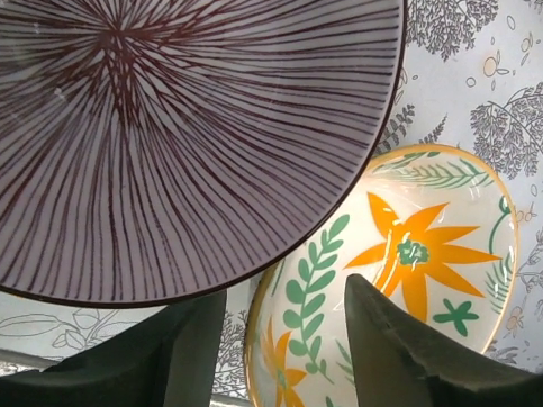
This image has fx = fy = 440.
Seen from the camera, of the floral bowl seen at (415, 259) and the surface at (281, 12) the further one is the floral bowl seen at (415, 259).
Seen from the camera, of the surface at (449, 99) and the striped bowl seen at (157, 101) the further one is the surface at (449, 99).
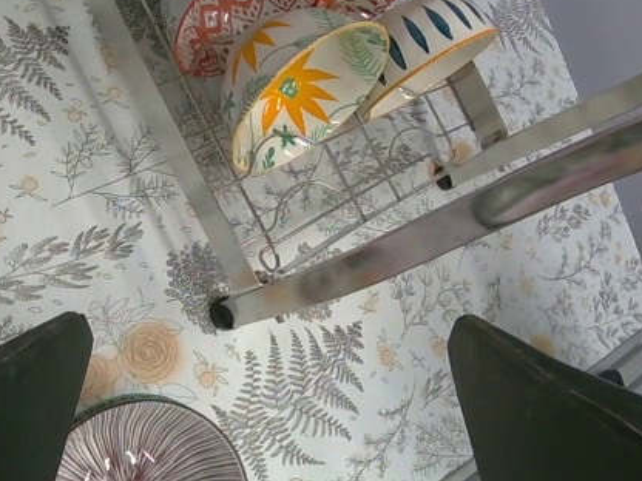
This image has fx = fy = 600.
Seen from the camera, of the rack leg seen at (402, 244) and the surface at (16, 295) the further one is the surface at (16, 295).
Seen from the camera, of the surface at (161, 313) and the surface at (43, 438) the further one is the surface at (161, 313).
